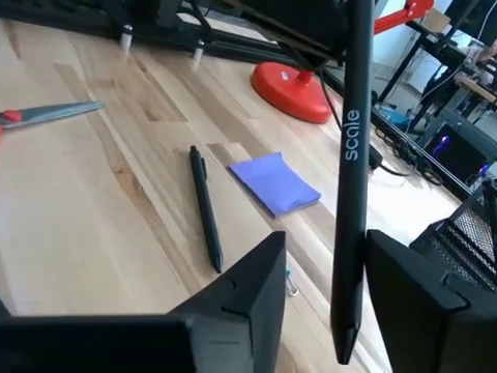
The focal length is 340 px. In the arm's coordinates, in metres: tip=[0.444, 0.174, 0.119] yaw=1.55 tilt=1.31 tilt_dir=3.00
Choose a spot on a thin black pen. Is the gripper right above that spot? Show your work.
Thin black pen: pixel (349, 176)
Spot straight below the gripper: (331, 244)
Error right in the image ~ -0.003 m
Error up in the image ~ 0.010 m
Image right, in the arm's axes = (cos(yaw), sin(yaw)) = (cos(1.55), sin(1.55)) = (0.021, 1.000)
Image up, in the arm's axes = (-sin(yaw), cos(yaw)) = (-1.000, 0.021)
Move = error right * image right + error up * image up = -0.003 * (0.021, 1.000) + 0.010 * (-1.000, 0.021) = (-0.010, -0.003) m
Goal = tip + move = (0.444, 0.174) + (-0.010, -0.003) = (0.434, 0.171) m
Length of the move = sqrt((-0.010)**2 + (-0.003)**2) = 0.010 m
Lined up (within 0.02 m)? 0.010 < 0.02, so yes
